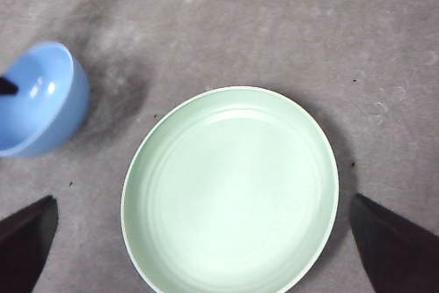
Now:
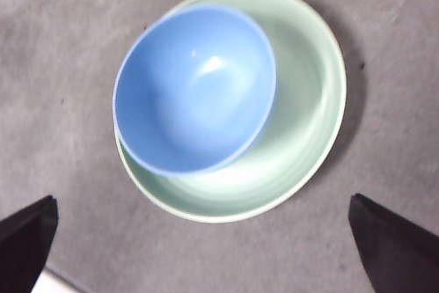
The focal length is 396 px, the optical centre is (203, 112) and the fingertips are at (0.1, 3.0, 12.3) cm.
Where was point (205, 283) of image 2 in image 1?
out of view
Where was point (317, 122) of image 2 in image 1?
[311, 221]
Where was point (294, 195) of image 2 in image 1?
[291, 289]
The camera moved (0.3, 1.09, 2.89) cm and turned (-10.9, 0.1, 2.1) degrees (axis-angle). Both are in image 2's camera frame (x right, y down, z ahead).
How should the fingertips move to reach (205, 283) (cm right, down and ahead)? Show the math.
In image 1: out of view, so can't triangulate
Estimated depth ≈ 30.8 cm
Right of the camera = (x − centre x) × depth ÷ focal length = (205 − 203) × 30.8 ÷ 396 = 0.2 cm
Down from the camera = (y − centre y) × depth ÷ focal length = (283 − 112) × 30.8 ÷ 396 = 13.3 cm
From the fingertips = (right, down, depth) − fingertips = (0.2, 13.3, 30.8) − (0.1, 3.0, 12.3) = (0.1, 10.3, 18.5) cm
Between the fingers? no
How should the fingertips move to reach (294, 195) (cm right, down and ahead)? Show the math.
In image 1: (291, 289)
Lens distortion: small
Corrected for the turn = (291, 289) rotated by (10.9, -0.1, -2.1) degrees = (290, 202)
Shift in y = 202 − 195 = 7 px, too small to triangulate
Estimated depth ≈ 29.8 cm
Right of the camera = (x − centre x) × depth ÷ focal length = (294 − 203) × 29.8 ÷ 396 = 6.8 cm
Down from the camera = (y − centre y) × depth ÷ focal length = (195 − 112) × 29.8 ÷ 396 = 6.2 cm
From the fingertips = (right, down, depth) − fingertips = (6.8, 6.2, 29.8) − (0.1, 3.0, 12.3) = (6.7, 3.2, 17.5) cm
Between the fingers? no
